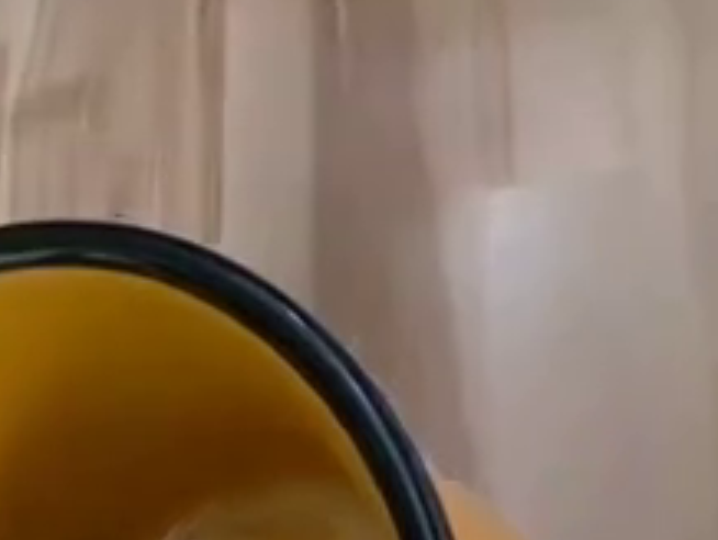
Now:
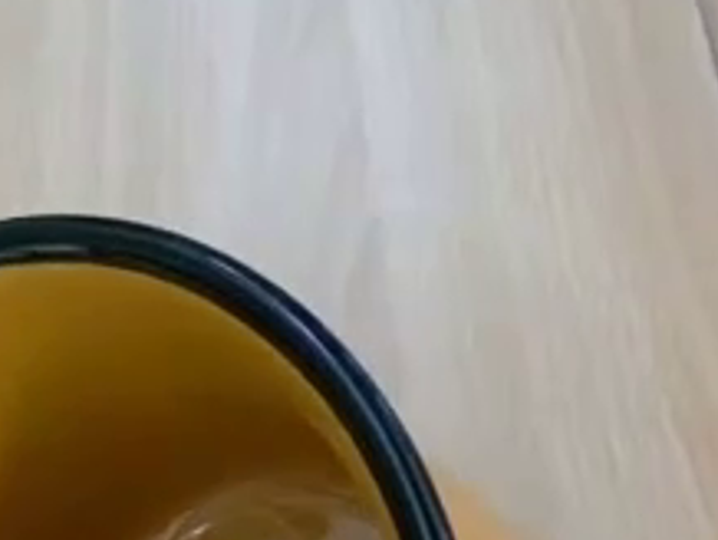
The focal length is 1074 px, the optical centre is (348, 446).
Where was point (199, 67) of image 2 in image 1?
out of view
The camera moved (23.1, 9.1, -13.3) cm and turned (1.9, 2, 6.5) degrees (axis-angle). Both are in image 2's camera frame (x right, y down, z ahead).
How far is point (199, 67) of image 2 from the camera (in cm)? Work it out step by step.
In image 1: out of view, so can't triangulate
Depth by eye ≈ 44.6 cm
